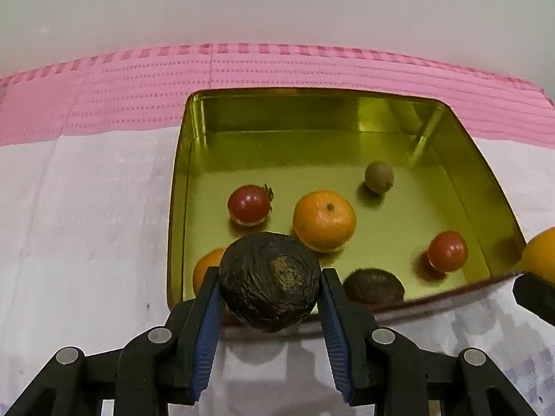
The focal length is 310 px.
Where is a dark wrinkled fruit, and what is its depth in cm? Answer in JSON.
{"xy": [269, 273], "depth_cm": 10.5}
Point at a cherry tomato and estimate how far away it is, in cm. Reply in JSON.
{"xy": [249, 201], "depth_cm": 20.5}
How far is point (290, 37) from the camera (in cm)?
37.2
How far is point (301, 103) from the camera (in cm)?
25.7
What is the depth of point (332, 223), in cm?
19.3
